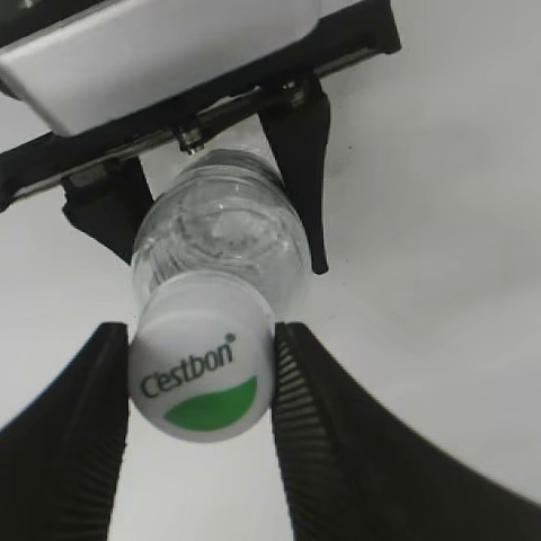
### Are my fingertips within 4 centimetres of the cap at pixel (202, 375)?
yep

